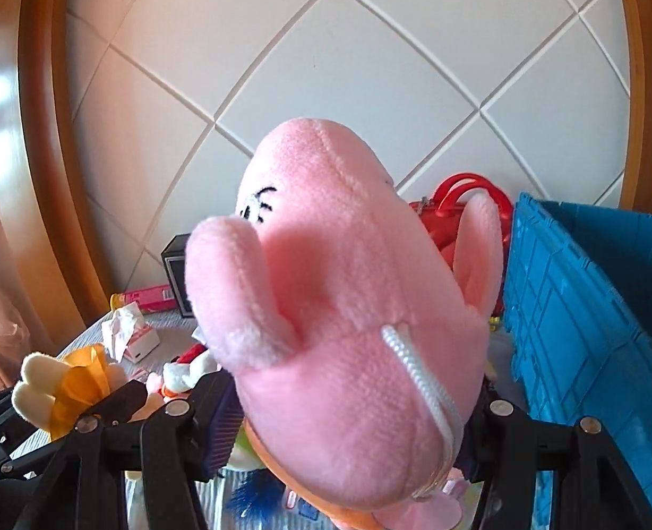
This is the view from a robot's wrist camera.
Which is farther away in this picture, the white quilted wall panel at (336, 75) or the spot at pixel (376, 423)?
the white quilted wall panel at (336, 75)
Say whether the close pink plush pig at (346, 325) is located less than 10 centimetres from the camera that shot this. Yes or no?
yes
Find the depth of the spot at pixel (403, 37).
54.9 centimetres
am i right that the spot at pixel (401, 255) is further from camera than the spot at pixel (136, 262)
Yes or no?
no
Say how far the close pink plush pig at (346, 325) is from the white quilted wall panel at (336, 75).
67.6 centimetres
